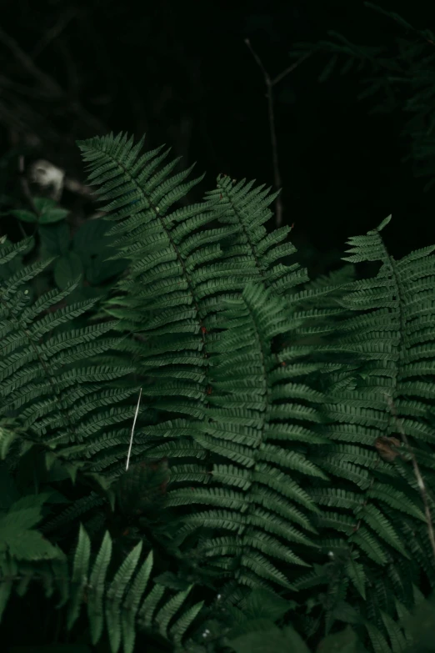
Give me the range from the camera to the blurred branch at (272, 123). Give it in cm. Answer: It's about 184.1 cm away.
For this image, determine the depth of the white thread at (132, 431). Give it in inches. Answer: Maybe 51.6 in.
